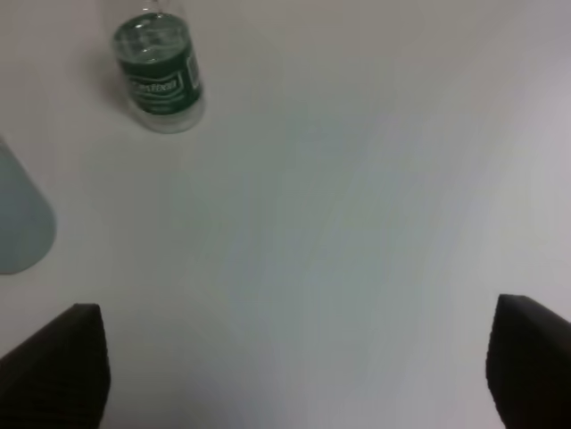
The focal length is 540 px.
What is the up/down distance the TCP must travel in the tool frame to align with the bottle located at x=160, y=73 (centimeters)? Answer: 2.3 cm up
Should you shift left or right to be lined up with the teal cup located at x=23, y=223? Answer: left
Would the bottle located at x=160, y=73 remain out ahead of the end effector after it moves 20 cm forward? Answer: yes
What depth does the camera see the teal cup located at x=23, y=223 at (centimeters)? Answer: roughly 34.7 cm
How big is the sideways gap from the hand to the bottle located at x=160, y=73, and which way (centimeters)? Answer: 9.0 cm to the left
